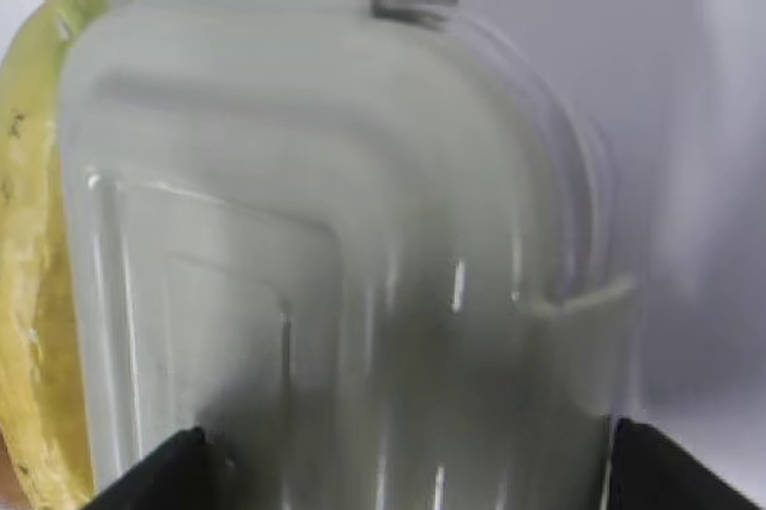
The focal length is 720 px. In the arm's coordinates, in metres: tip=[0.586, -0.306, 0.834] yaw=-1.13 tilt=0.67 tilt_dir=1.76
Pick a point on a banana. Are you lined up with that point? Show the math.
Banana: at (16, 320)
Spot straight below the gripper: (409, 475)
Error right in the image ~ -0.153 m
Error up in the image ~ 0.000 m
Image right, in the arm's axes = (cos(yaw), sin(yaw)) = (cos(-1.13), sin(-1.13)) = (0.427, -0.904)
Image up, in the arm's axes = (-sin(yaw), cos(yaw)) = (0.904, 0.427)
Move = error right * image right + error up * image up = -0.153 * (0.427, -0.904) + 0.000 * (0.904, 0.427) = (-0.065, 0.138) m
New position = tip + move = (0.586, -0.306) + (-0.065, 0.138) = (0.521, -0.168) m
Length of the move = sqrt((-0.065)**2 + 0.138**2) = 0.153 m
Lined up (within 0.02 m)? 0.153 >= 0.02, so no
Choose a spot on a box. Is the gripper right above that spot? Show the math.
Box: at (383, 292)
Spot straight below the gripper: (409, 475)
Error right in the image ~ 0.008 m, ignoring height (the point only appears left of the landing spot because of the viewpoint)
Error up in the image ~ 0.036 m
Image right, in the arm's axes = (cos(yaw), sin(yaw)) = (cos(-1.13), sin(-1.13)) = (0.427, -0.904)
Image up, in the arm's axes = (-sin(yaw), cos(yaw)) = (0.904, 0.427)
Move = error right * image right + error up * image up = 0.008 * (0.427, -0.904) + 0.036 * (0.904, 0.427) = (0.036, 0.008) m
New position = tip + move = (0.586, -0.306) + (0.036, 0.008) = (0.622, -0.298) m
Length of the move = sqrt(0.036**2 + 0.008**2) = 0.037 m
Lined up (within 0.02 m)? 0.037 >= 0.02, so no
